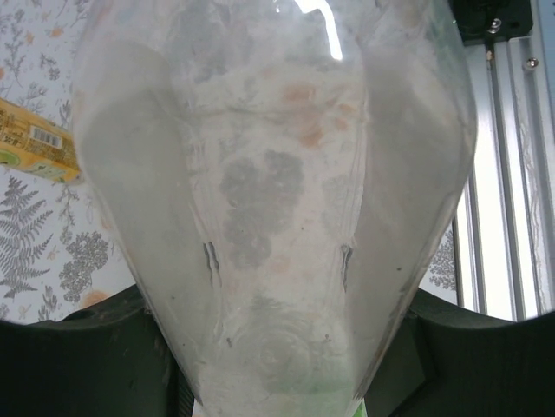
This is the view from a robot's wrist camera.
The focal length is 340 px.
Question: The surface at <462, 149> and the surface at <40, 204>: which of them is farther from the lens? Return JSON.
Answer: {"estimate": "surface at <40, 204>"}

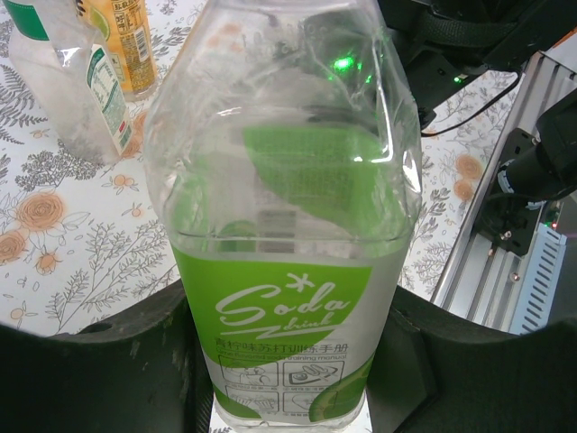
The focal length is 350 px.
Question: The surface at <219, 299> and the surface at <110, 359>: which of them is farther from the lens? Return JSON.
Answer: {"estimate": "surface at <219, 299>"}

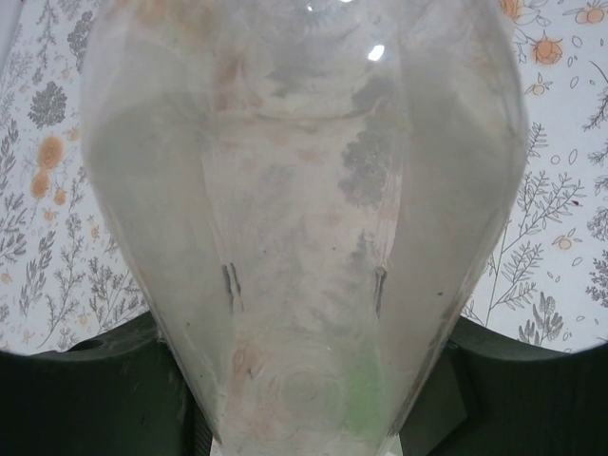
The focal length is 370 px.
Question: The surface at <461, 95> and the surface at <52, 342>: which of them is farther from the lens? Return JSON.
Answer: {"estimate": "surface at <52, 342>"}

